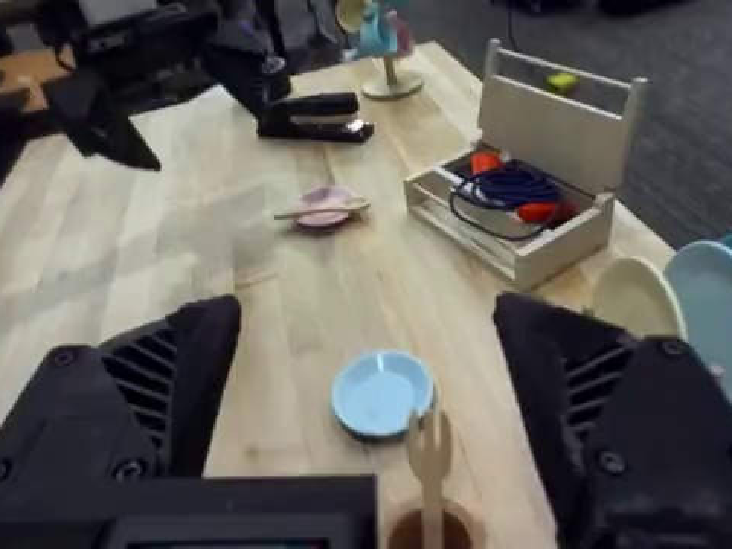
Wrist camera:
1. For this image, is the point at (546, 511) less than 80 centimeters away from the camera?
Yes.
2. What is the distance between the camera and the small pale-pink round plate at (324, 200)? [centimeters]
66
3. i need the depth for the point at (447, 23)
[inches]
141
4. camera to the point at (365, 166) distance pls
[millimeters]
722
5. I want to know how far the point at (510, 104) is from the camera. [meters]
0.57
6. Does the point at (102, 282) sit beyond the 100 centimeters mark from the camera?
No.
